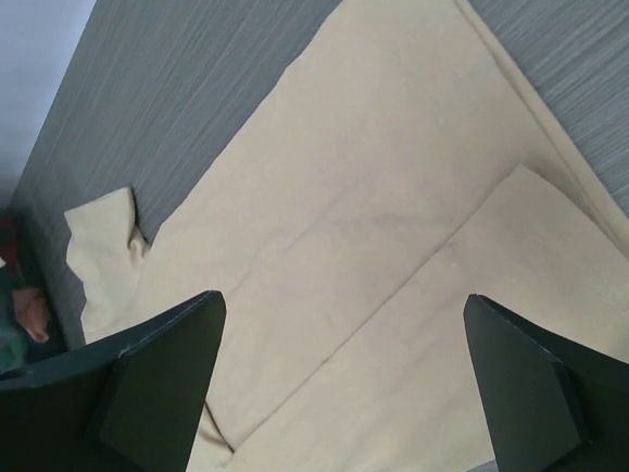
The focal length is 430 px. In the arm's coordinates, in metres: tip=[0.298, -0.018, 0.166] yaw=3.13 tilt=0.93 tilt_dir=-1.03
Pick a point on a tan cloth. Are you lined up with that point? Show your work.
Tan cloth: pixel (382, 139)
Spot straight below the gripper: (482, 253)
Error right in the image ≈ -0.073 m
Error up in the image ≈ 0.076 m
Image right, in the arm's axes = (cos(yaw), sin(yaw)) = (cos(3.13), sin(3.13)) = (-1.000, 0.012)
Image up, in the arm's axes = (-sin(yaw), cos(yaw)) = (-0.012, -1.000)
Move = error right × image right + error up × image up = -0.073 × (-1.000, 0.012) + 0.076 × (-0.012, -1.000) = (0.072, -0.077) m
New position = tip + move = (0.298, -0.018) + (0.072, -0.077) = (0.370, -0.095) m
Distance to move = √(0.072² + (-0.077)²) = 0.105 m
Lined up (within 0.02 m)? 0.105 ≥ 0.02, so no
